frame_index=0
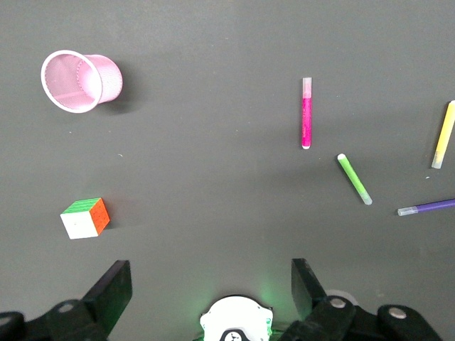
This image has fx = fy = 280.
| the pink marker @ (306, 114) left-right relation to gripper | Right |
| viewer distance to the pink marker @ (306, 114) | 51 cm |
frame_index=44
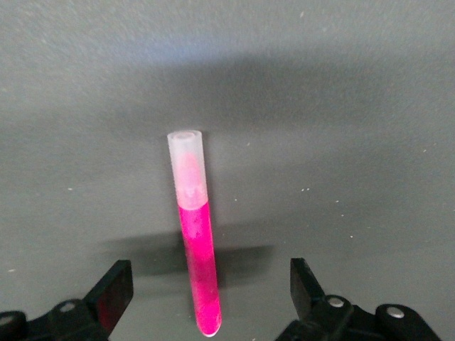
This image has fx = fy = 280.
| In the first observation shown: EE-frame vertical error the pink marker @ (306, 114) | 14 cm up |
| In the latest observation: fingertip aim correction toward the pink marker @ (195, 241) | 1 cm left / 3 cm up |
